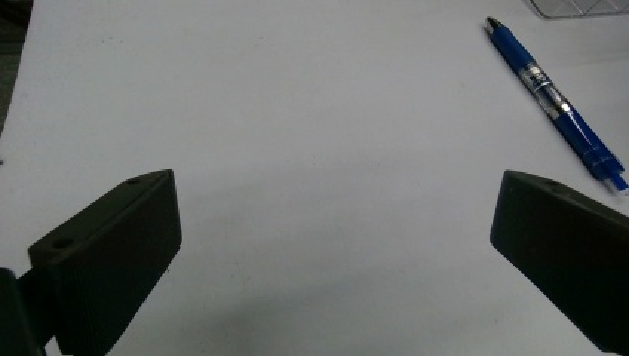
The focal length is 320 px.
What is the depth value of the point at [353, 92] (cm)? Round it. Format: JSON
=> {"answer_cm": 19}
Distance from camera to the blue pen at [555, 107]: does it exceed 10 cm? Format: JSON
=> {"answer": true}
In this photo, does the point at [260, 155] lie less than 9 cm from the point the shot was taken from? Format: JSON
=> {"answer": false}
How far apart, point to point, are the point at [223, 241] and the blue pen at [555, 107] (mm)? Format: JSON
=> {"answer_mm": 208}
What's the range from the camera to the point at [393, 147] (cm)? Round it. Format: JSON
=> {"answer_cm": 17}
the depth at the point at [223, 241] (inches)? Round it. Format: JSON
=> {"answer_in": 5}
